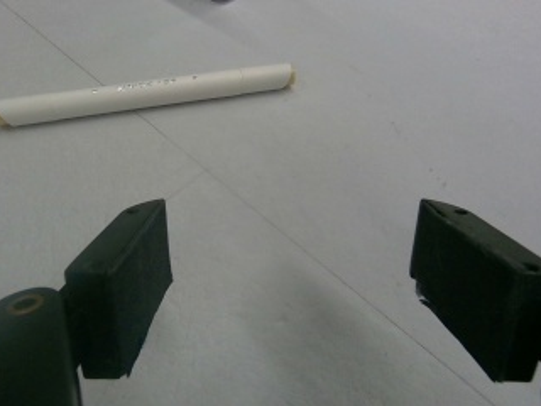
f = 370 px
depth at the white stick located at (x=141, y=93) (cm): 18
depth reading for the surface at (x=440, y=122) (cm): 19
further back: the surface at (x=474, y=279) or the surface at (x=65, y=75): surface at (x=65, y=75)
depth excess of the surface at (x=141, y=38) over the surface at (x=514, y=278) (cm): 15
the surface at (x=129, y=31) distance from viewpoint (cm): 22
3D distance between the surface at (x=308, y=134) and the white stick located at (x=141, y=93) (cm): 8
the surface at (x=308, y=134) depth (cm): 18
